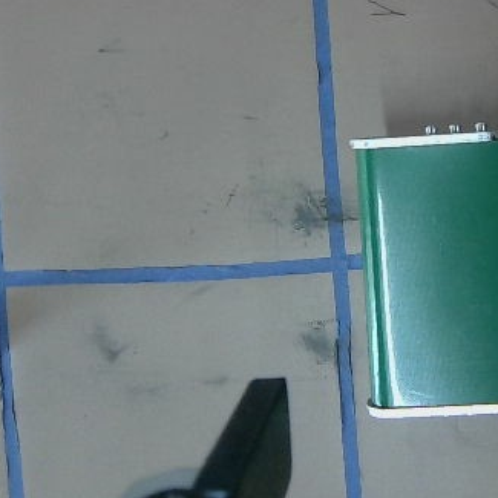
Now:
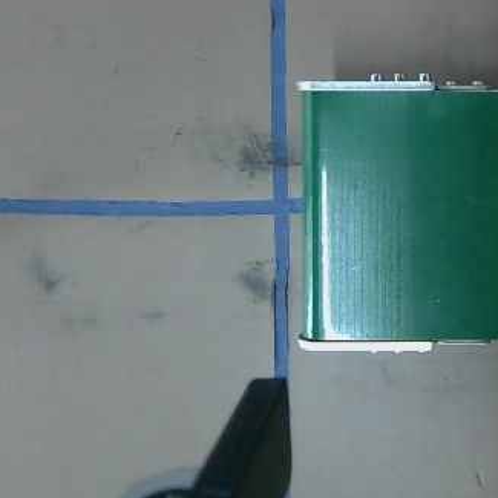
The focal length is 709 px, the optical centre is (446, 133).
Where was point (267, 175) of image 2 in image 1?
[323, 232]
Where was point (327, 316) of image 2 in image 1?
[394, 382]
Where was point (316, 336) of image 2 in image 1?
[385, 403]
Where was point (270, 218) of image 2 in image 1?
[329, 276]
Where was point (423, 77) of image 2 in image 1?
[479, 127]
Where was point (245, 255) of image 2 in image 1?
[306, 315]
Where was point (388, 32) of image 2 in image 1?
[437, 79]
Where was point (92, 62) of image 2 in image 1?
[142, 128]
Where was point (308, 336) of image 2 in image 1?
[377, 403]
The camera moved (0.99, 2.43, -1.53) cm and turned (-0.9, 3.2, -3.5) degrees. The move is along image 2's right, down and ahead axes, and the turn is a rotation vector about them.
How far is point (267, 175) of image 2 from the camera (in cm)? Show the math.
Match in image 1: (323, 232)
Lens distortion: small
Corrected for the turn = (323, 232) rotated by (0.9, -3.2, 3.5) degrees = (277, 213)
Disparity in y = 213 - 175 = 38 px
Pixels from centre = 213 - 133 = 80 px
Depth = (focal length * move down - pixels from centre * move ahead) / disparity = (709 * 2.43 - 80 * (-1.53)) / 38 = (1722.87 - (-122.4)) / 38 = 1845.27 / 38 = 48.6 cm
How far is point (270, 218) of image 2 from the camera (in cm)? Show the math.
Match in image 1: (329, 276)
Lens distortion: small
Corrected for the turn = (329, 276) rotated by (0.9, -3.2, 3.5) degrees = (280, 257)
Disparity in y = 257 - 218 = 39 px
Pixels from centre = 257 - 133 = 124 px
Depth = (focal length * move down - pixels from centre * move ahead) / disparity = (709 * 2.43 - 124 * (-1.53)) / 39 = (1722.87 - (-189.72)) / 39 = 1912.59 / 39 = 49.0 cm
